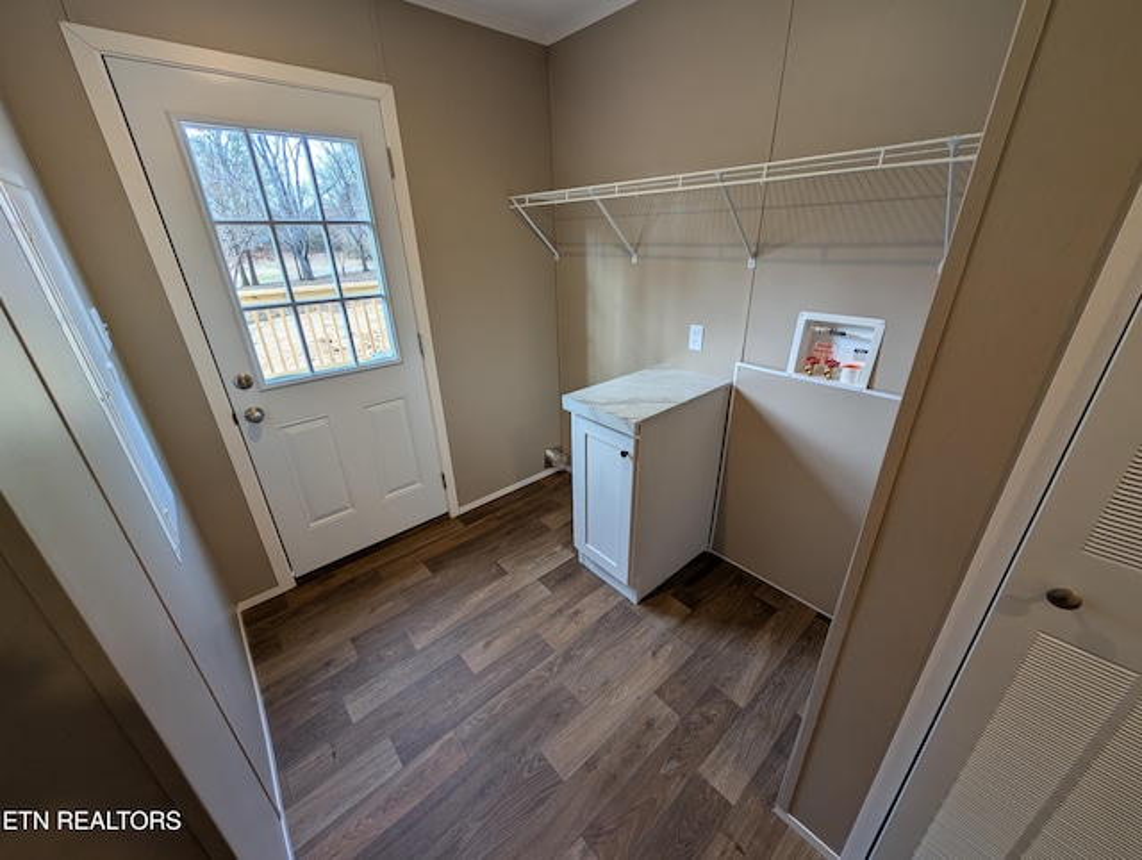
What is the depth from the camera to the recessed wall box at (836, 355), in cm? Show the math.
Edges: (793, 336), (878, 356)
True size parallel to the image plane ≈ 32.1 cm
Apparent size = sqrt((878 - 793)^2 + (356 - 336)^2) = 87 px
Focal length ≈ 430 px
Distance = focal length * true size / apparent size = 430 * 32.1 / 87 = 158.7 cm
